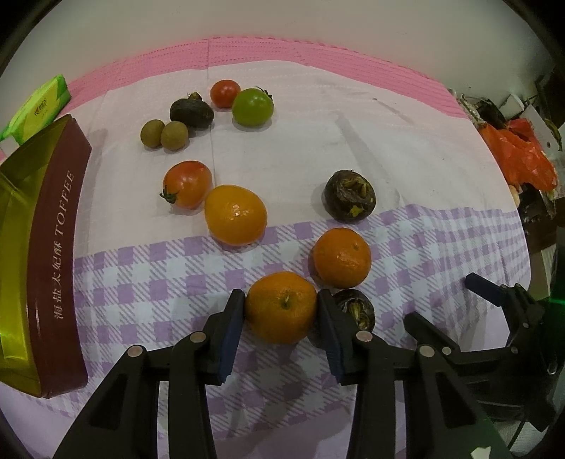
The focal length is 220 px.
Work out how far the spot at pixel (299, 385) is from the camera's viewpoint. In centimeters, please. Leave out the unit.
11.5
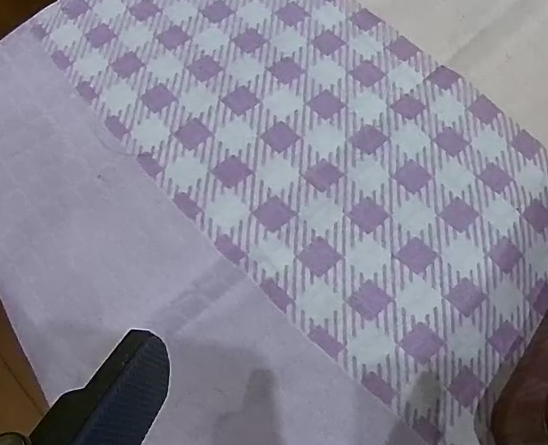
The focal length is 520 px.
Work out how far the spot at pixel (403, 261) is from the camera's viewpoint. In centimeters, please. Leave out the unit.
20.3
